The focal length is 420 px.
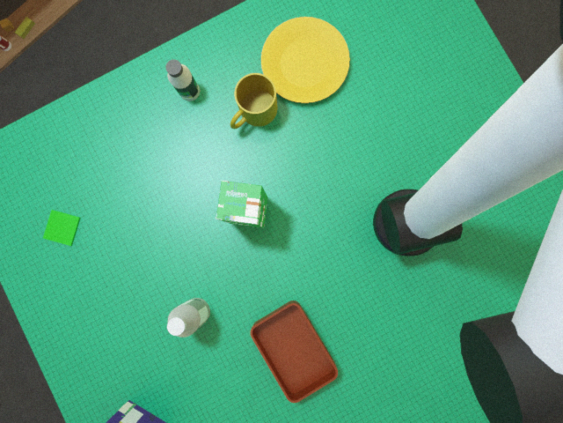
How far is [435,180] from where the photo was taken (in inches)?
22.09

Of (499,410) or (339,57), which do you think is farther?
(339,57)

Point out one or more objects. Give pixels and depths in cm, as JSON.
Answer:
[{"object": "bottle", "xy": [182, 80], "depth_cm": 81.8}, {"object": "mug", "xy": [255, 100], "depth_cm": 90.8}, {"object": "tile", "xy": [62, 227], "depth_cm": 89.5}, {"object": "tray", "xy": [294, 352], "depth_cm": 86.6}]

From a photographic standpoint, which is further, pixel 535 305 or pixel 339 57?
pixel 339 57

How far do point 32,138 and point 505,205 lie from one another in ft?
3.379

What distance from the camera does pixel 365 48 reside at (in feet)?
3.001

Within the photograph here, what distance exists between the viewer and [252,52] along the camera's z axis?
920 millimetres

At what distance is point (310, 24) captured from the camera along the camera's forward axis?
2.965 feet

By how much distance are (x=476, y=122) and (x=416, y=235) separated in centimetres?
33.5

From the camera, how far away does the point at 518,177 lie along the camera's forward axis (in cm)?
39.3

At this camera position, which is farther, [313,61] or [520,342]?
[313,61]

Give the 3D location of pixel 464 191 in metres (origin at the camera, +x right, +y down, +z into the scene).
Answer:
(0.212, -0.023, 0.484)

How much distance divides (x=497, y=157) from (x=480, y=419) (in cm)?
68.9

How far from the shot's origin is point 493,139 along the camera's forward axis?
387 mm

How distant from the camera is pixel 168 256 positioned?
891mm

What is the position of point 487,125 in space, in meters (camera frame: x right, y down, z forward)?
(0.200, -0.083, 0.405)

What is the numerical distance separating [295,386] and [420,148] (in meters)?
0.564

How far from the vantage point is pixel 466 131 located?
89.5cm
